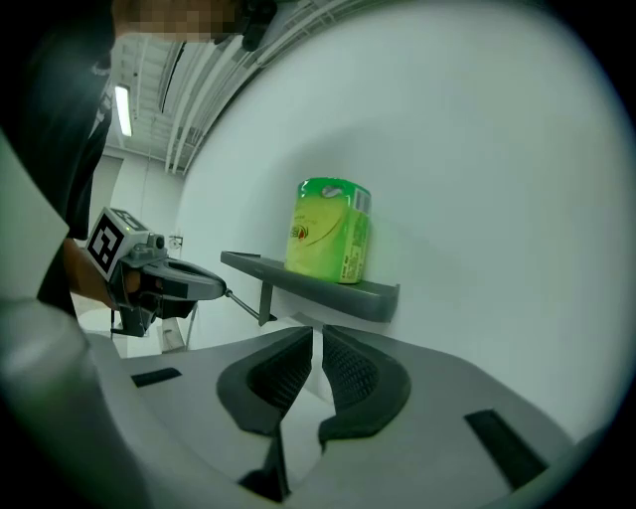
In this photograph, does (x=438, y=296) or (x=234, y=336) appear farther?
(x=234, y=336)

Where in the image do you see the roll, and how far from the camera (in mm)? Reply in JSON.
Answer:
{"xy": [327, 230], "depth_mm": 139}

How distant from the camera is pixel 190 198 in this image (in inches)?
51.36

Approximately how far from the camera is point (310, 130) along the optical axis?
0.288 meters

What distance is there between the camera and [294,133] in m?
0.320

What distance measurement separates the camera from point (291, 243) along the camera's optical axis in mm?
160

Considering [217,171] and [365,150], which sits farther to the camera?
[217,171]

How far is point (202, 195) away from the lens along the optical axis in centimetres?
87.8

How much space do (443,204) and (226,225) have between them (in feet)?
1.970

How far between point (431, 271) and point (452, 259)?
1.10 inches

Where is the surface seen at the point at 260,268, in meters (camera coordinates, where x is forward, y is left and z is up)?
(0.167, 0.065, -0.020)

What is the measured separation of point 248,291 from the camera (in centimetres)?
36.7

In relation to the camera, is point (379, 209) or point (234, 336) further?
point (234, 336)

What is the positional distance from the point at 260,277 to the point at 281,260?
128 mm

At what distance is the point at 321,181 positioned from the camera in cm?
14.4

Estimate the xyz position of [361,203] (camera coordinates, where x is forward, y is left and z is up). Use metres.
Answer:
(0.149, -0.046, 0.050)

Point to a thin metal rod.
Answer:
[238,302]

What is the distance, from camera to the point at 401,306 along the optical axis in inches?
6.48

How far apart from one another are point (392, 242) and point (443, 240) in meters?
0.063

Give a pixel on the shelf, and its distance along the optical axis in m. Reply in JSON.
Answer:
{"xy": [319, 282], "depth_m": 0.122}
